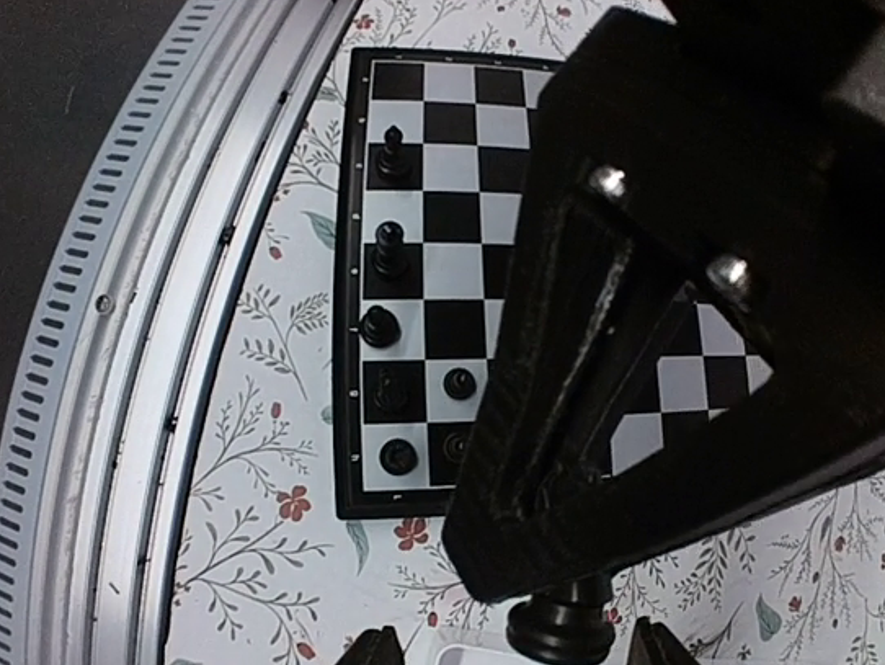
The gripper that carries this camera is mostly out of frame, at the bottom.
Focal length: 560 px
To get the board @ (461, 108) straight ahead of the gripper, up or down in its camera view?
Up
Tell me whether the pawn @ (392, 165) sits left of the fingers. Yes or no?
Yes
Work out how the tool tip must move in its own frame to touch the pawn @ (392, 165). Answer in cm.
6.2 cm left, 6.4 cm up, 24.5 cm forward
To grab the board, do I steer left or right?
Left
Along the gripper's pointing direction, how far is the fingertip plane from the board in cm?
Approx. 28.3 cm
